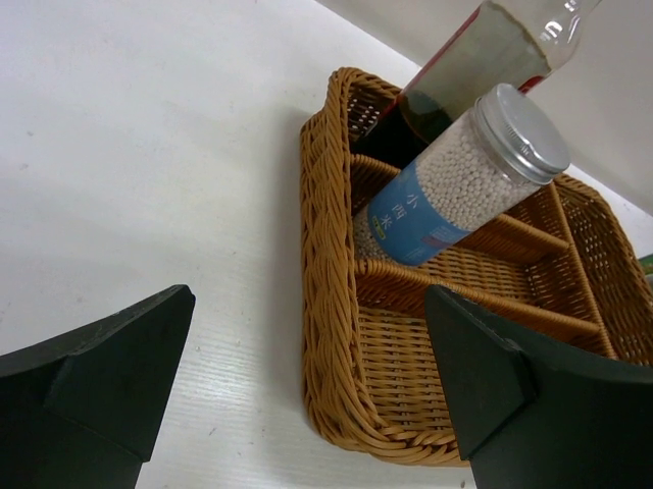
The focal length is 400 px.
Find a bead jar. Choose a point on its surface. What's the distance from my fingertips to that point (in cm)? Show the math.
Where the fingertips would meet: at (306, 294), depth ≈ 14.9 cm
Bead jar: at (504, 150), depth ≈ 19.6 cm
Ahead = object depth − fingertip depth = 19.6 − 14.9 = 4.7 cm
Right of the fingertips ≈ 9.7 cm
Down from the fingertips ≈ -6.6 cm
Straight-line distance = √(ahead² + right² + down²) = √(4.7² + 9.7² + (-6.6)²) = 12.6 cm
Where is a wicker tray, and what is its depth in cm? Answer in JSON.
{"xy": [348, 384], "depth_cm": 19.3}
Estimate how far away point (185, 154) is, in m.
0.28
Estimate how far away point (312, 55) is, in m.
0.42
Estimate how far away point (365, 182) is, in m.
0.30
